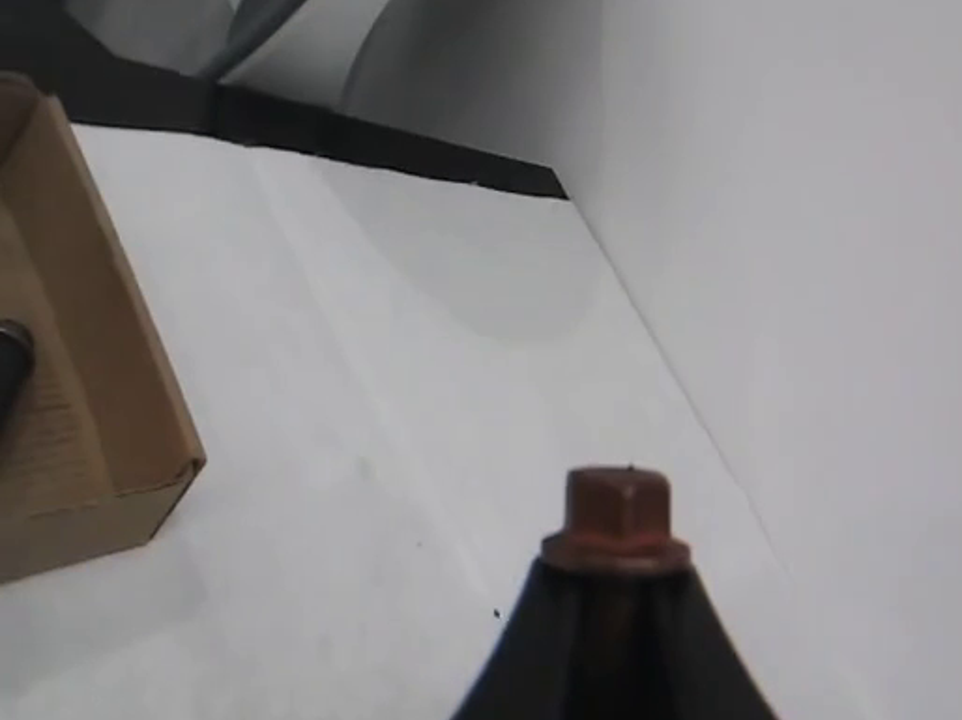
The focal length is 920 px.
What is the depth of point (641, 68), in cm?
63.3
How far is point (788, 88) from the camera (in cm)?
57.6
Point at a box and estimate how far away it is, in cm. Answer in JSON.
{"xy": [102, 453], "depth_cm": 29.1}
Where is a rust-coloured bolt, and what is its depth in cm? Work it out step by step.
Position in the image: (618, 507)
Endpoints: (615, 468), (615, 573)
Size in pixels = 573 − 468 = 105 px
Real size ≈ 1.2 cm
Distance from the camera = focal length × real size ÷ size in pixels = 920 × 1.2 ÷ 105 = 10.5 cm
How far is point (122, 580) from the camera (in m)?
0.276
